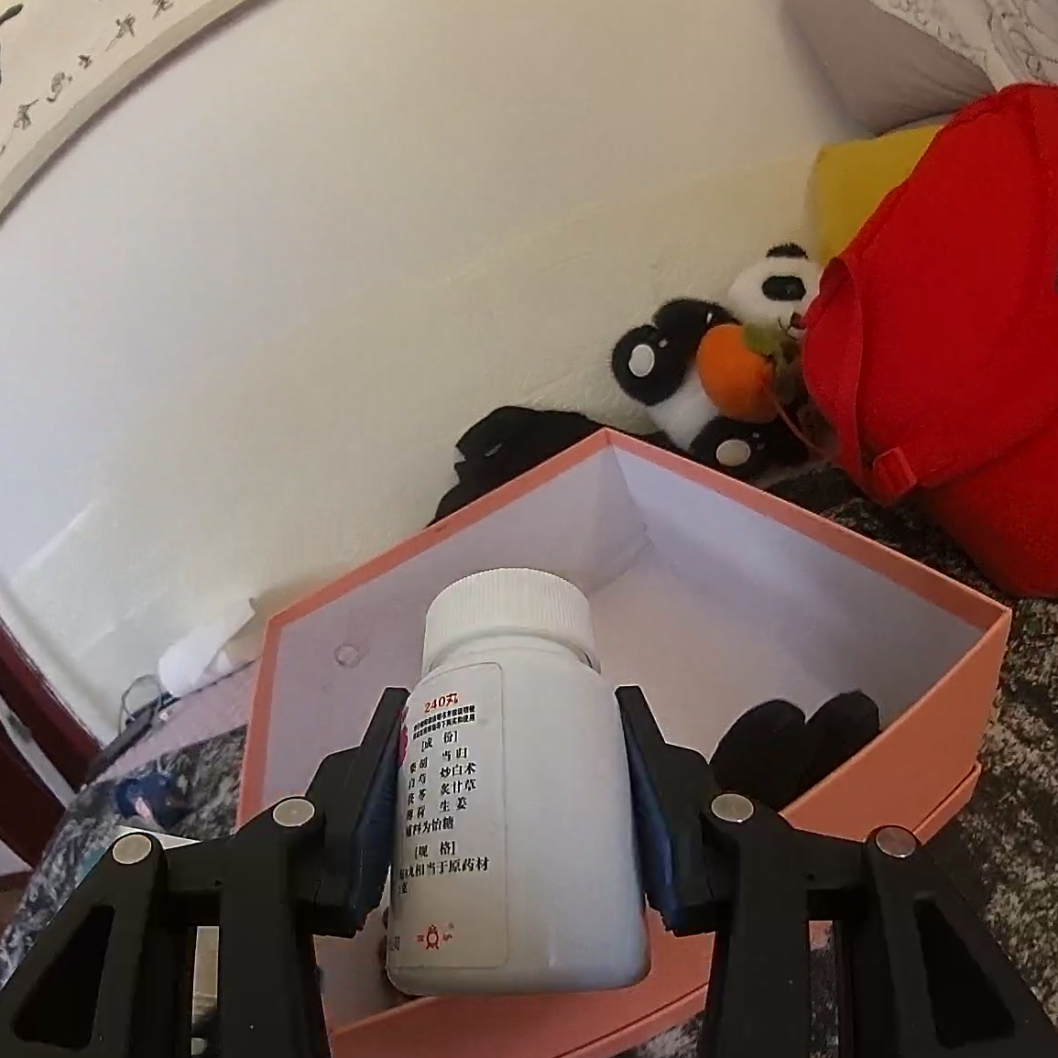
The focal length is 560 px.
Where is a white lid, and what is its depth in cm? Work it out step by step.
Pixel: (507, 597)
Endpoints: (426, 622), (590, 617)
Size in pixels = sqrt((590 - 426)^2 + (622 - 617)^2) = 164 px
Physical size: about 3.5 cm
Distance from the camera = focal length * physical size / size in pixels = 560 * 3.5 / 164 = 12.0 cm
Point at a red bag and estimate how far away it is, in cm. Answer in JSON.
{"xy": [970, 370], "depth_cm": 25.8}
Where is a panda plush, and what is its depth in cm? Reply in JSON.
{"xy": [664, 358], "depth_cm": 53.3}
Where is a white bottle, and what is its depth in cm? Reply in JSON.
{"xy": [517, 891], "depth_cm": 7.3}
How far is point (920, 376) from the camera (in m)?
0.291
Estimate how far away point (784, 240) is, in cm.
59.8
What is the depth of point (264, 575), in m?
0.746
